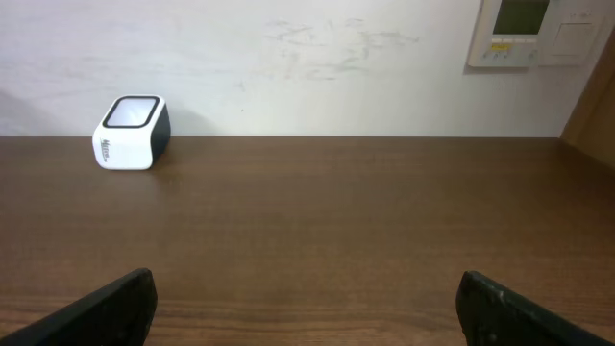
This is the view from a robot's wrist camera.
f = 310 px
[INFO] more distant of the surface at (80,238) / the surface at (452,200): The surface at (452,200)
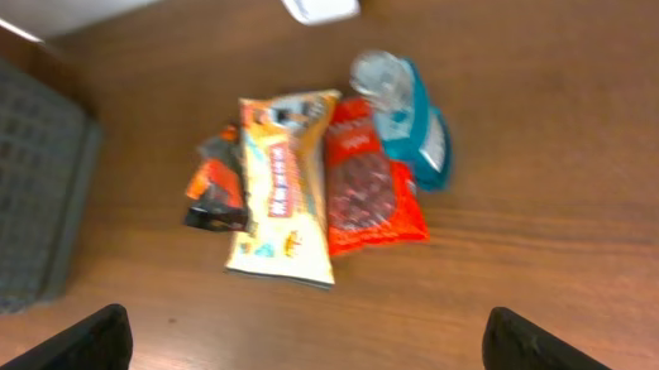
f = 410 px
[INFO] more distant of the surface at (579,166) / the surface at (526,356): The surface at (579,166)
